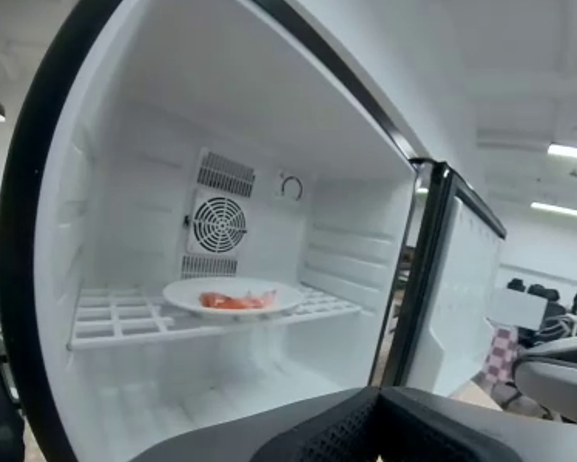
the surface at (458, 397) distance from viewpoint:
0.364 m
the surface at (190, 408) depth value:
0.281 m
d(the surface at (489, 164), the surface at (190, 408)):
5.145 m
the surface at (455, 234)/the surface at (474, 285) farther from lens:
the surface at (474, 285)
